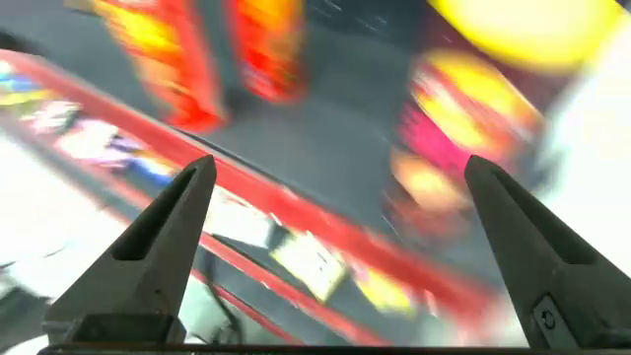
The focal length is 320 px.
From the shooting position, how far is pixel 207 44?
0.462 m

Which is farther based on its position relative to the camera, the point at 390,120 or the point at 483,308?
the point at 390,120

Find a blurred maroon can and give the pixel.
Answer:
(463,128)

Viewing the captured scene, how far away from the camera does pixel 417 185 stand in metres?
0.223

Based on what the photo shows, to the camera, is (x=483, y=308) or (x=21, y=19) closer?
(x=483, y=308)

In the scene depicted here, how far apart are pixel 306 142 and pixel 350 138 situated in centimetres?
4.9

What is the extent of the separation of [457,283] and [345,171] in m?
0.142

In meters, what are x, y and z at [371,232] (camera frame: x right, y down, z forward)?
(0.051, 0.049, 0.290)

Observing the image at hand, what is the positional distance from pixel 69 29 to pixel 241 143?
0.389 meters

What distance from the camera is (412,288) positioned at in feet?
0.978

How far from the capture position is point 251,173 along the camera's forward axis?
12.86 inches

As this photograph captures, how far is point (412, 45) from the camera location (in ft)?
1.524

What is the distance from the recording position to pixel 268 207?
0.334 metres

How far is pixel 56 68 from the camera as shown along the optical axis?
44.3 cm

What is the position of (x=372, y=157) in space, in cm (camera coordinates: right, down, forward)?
(6.0, -2.1, 33.7)

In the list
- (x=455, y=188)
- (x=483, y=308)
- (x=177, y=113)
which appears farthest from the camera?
(x=177, y=113)

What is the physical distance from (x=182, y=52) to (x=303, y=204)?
0.601ft

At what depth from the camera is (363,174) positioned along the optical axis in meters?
0.324
